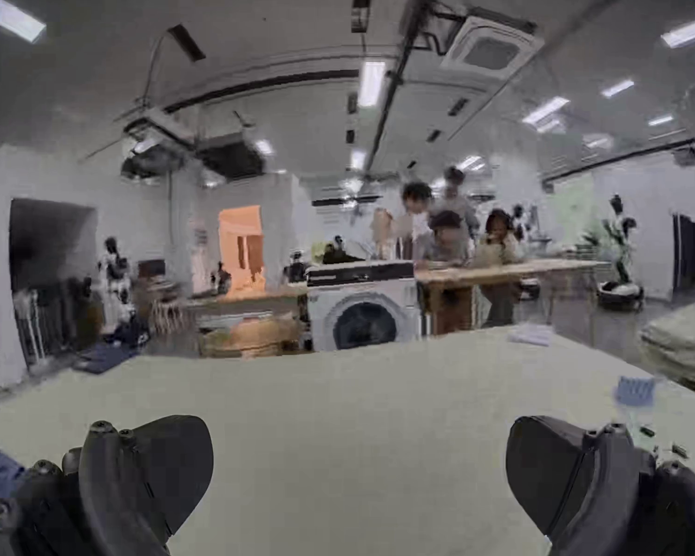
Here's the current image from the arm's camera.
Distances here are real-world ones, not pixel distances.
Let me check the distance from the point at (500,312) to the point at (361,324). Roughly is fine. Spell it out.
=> One hundred thirty-three centimetres.
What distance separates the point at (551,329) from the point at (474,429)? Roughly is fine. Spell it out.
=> Sixty-eight centimetres.
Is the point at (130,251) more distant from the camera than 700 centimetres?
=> No.
